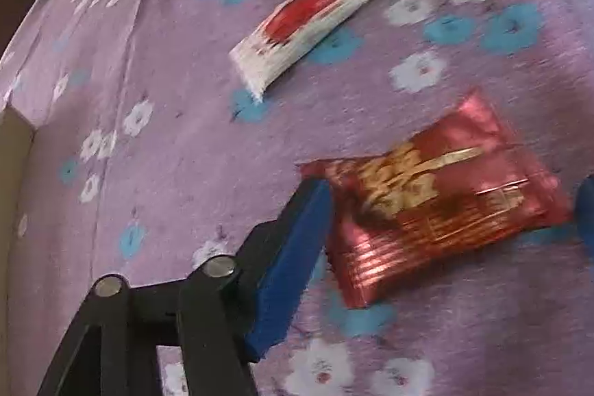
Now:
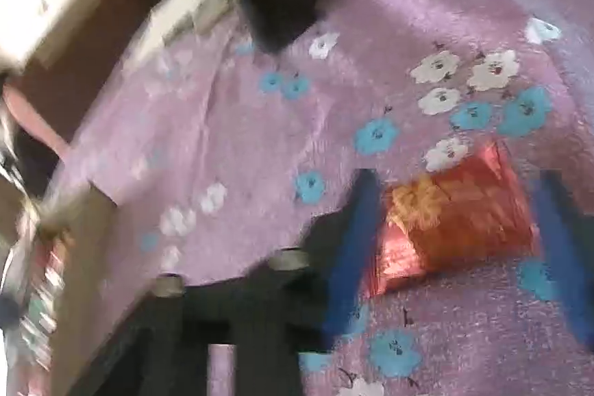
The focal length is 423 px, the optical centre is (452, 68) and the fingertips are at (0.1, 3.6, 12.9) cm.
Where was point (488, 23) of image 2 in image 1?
out of view
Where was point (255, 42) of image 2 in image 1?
out of view
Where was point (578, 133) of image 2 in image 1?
[574, 56]
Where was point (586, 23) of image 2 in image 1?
out of view
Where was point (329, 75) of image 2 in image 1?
out of view
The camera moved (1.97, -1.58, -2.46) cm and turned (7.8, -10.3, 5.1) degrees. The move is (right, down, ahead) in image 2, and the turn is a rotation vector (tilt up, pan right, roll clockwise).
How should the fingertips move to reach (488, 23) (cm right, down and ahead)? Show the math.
In image 1: out of view, so can't triangulate
Estimated depth ≈ 22.2 cm
Right of the camera = (x − centre x) × depth ÷ focal length = (488 − 452) × 22.2 ÷ 423 = 1.9 cm
Down from the camera = (y − centre y) × depth ÷ focal length = (23 − 68) × 22.2 ÷ 423 = -2.4 cm
From the fingertips = (right, down, depth) − fingertips = (1.9, -2.4, 22.2) − (0.1, 3.6, 12.9) = (1.8, -6.0, 9.3) cm
Between the fingers? no
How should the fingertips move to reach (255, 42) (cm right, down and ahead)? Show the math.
In image 1: out of view, so can't triangulate
Estimated depth ≈ 32.2 cm
Right of the camera ≈ -16.3 cm
Down from the camera ≈ -2.2 cm
From the fingertips = (right, down, depth) − fingertips = (-16.3, -2.2, 32.2) − (0.1, 3.6, 12.9) = (-16.4, -5.8, 19.3) cm
Between the fingers? no
